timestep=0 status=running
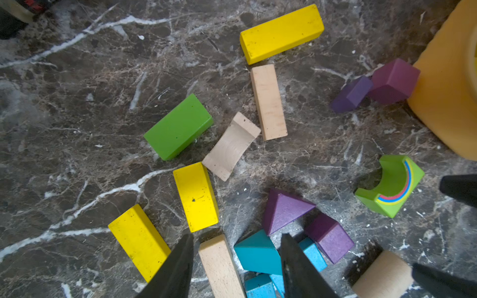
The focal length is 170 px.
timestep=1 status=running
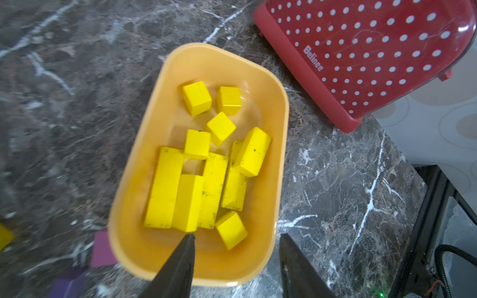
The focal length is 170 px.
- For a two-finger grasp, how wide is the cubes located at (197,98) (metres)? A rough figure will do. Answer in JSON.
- {"value_m": 0.03}
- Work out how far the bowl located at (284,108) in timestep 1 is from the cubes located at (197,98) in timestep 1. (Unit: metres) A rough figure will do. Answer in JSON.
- {"value_m": 0.12}
